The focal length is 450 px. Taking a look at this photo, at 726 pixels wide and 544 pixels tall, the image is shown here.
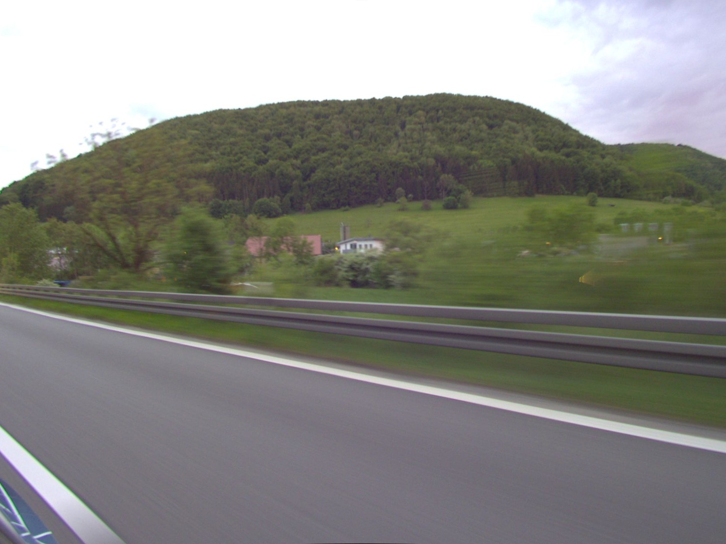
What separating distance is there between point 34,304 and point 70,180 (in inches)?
493

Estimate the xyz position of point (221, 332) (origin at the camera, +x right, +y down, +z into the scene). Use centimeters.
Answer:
(-323, 134, 1037)

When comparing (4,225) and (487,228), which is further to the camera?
(4,225)

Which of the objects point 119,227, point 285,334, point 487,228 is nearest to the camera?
point 285,334

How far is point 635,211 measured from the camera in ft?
48.3

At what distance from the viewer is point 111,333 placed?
1227 centimetres

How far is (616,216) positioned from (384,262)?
62137mm

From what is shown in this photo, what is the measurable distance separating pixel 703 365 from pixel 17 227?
82.9 meters

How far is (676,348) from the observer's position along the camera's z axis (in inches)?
184

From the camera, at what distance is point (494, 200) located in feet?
36.9

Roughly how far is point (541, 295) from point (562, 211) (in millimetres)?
53174

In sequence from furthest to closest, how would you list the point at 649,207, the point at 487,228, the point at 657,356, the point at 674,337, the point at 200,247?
the point at 200,247
the point at 649,207
the point at 487,228
the point at 674,337
the point at 657,356

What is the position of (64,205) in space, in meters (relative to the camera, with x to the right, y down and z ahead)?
(-20.47, -4.43, 31.15)

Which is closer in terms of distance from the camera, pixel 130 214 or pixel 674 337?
pixel 674 337

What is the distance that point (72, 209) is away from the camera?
104 feet

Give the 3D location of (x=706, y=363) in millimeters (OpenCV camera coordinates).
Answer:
(3446, 894, 4525)

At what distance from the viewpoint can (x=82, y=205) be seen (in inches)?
1227

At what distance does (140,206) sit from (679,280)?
30.4 meters

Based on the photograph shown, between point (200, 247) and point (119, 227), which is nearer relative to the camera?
point (200, 247)

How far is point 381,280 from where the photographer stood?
2974 inches

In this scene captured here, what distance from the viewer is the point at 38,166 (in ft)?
94.5

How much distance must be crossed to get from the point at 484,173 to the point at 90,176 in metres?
27.6

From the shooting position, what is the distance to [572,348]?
5.35 meters
